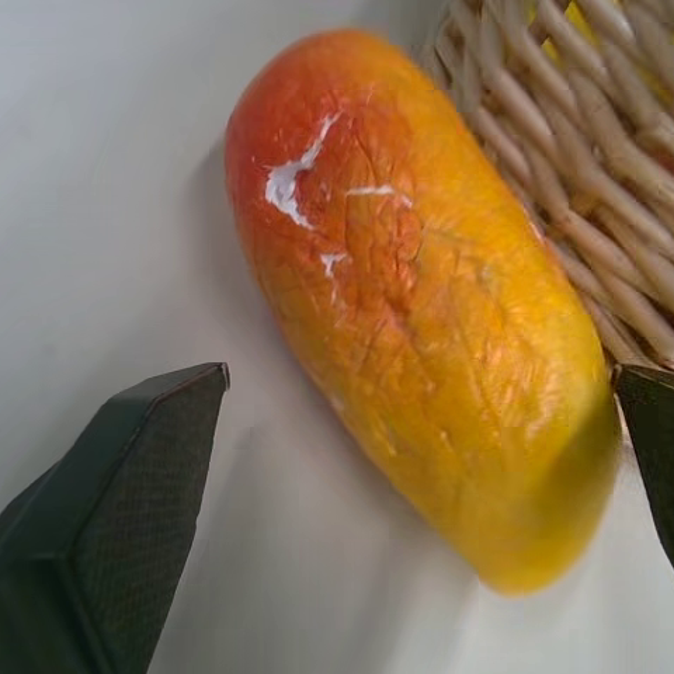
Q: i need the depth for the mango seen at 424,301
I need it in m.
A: The mango seen at 424,301 sits about 0.086 meters away.
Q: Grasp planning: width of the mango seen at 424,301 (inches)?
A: Something like 1.8 inches.
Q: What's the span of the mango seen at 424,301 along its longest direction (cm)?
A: It's about 10.2 centimeters long.
